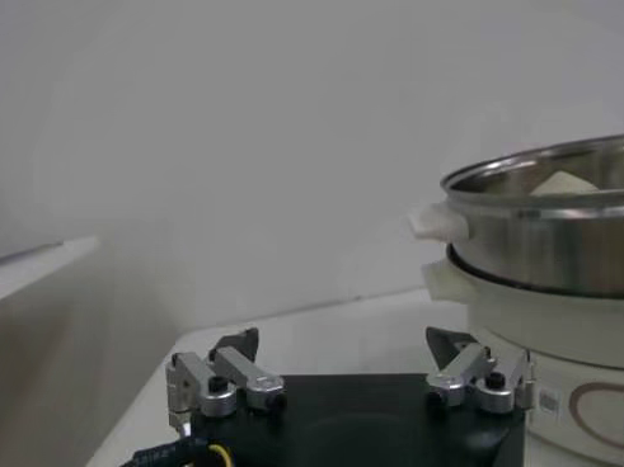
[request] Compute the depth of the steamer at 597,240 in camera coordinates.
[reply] 26.0 cm
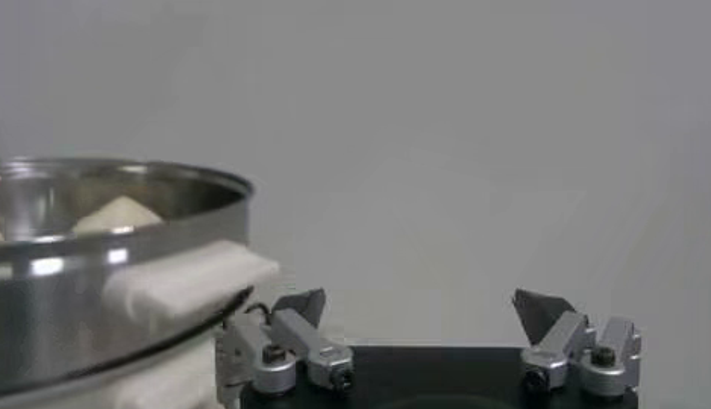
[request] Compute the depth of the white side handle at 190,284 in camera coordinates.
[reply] 26.0 cm
